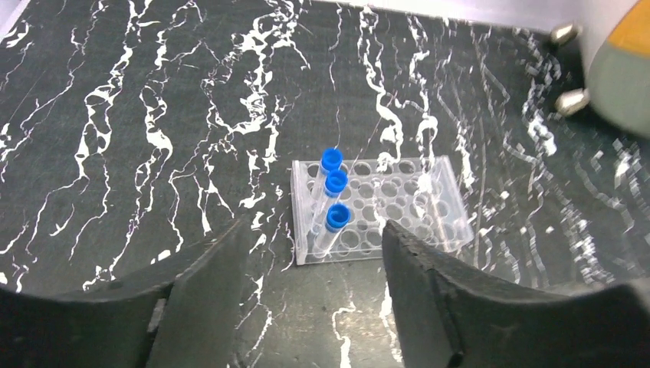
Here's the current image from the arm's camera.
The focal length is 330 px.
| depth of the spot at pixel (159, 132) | 0.300 metres |
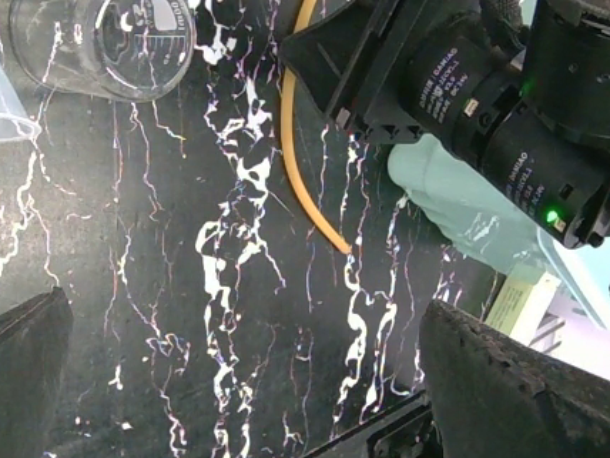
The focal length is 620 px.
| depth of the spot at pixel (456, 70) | 0.272 metres |
